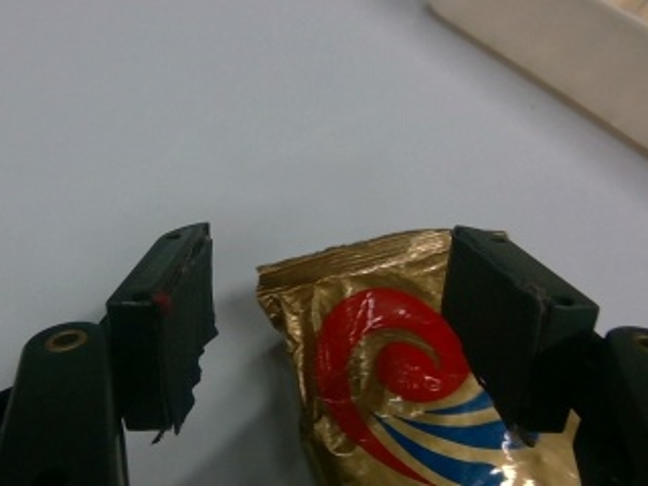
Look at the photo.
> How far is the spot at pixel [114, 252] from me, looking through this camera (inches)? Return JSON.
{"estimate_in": 5.5}
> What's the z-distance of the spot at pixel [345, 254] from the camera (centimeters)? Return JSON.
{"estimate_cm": 12.7}
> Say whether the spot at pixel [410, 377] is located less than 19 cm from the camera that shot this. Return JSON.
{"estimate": true}
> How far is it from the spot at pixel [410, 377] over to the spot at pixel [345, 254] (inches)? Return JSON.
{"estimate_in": 1.5}
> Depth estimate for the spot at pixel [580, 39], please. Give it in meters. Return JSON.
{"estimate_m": 0.223}
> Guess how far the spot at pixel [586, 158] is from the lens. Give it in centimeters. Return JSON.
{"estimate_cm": 22.7}
